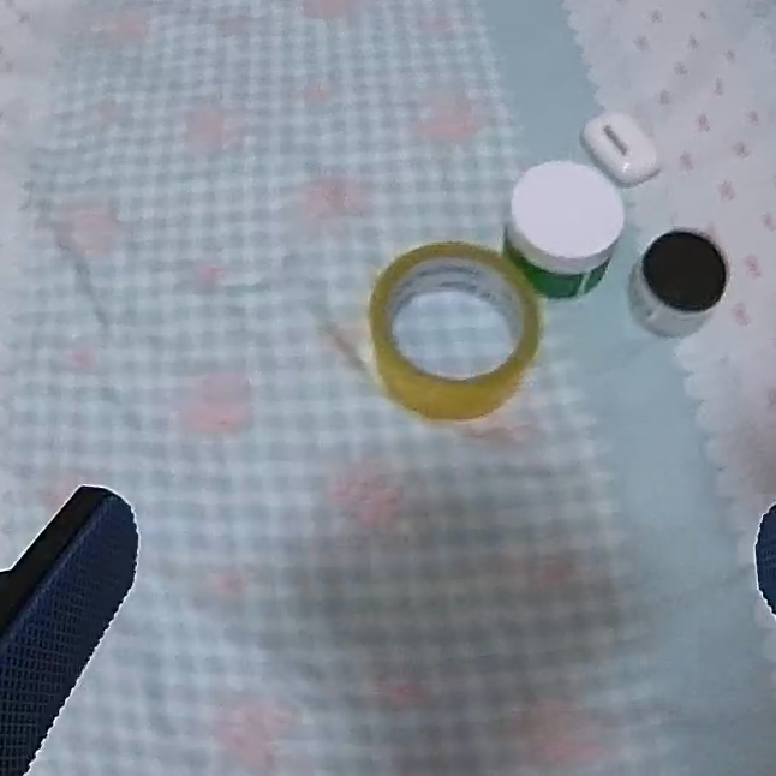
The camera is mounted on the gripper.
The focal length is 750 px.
Q: Is the white lid more than 50 mm wide? Answer yes or no.
A: yes
Q: Look at the yellow tape roll: is the small black-lidded jar to its left or its right in the photo?
A: right
Q: Toward the yellow tape roll, does the small white case seen at (620, 145) need to move up or down in the image?
A: down
Q: which direction does the small white case seen at (620, 145) need to be dragged to reach the yellow tape roll, right or left?
A: left
